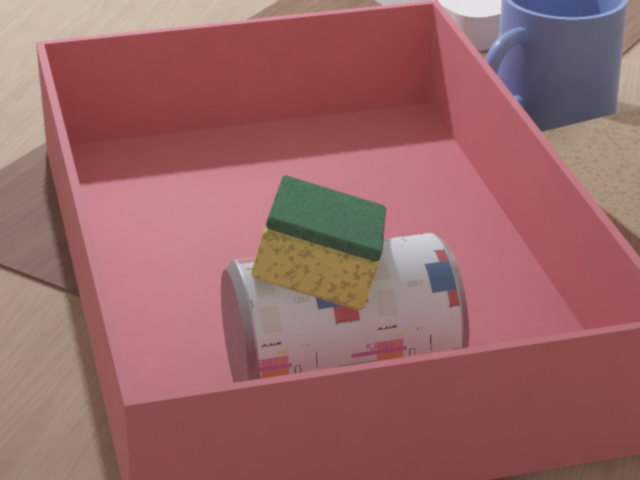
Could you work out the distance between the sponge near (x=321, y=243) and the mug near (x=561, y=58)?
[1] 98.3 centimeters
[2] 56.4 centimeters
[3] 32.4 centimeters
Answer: 3
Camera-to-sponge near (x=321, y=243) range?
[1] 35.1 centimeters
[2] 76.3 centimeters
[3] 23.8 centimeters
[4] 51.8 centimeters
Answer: 2
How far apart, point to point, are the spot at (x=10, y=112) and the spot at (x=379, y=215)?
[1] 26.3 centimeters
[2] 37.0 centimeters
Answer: 2
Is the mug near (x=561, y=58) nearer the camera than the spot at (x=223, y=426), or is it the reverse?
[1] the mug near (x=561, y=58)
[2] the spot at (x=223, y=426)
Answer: 2
